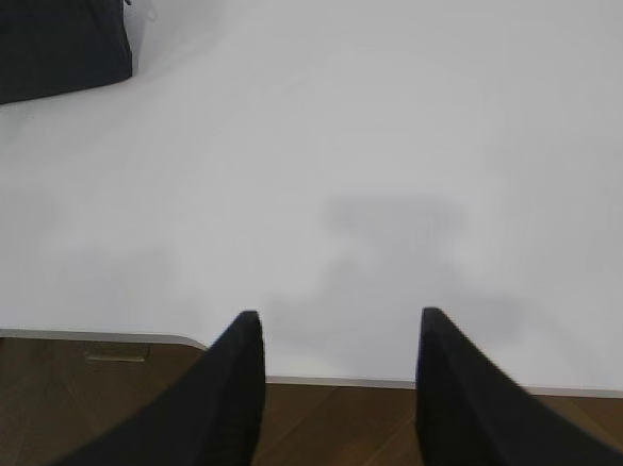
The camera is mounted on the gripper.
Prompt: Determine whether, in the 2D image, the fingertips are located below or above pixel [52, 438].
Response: above

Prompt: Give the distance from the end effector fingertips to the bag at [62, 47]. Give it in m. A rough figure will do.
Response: 0.44

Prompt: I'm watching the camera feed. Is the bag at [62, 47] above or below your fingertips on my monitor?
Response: above

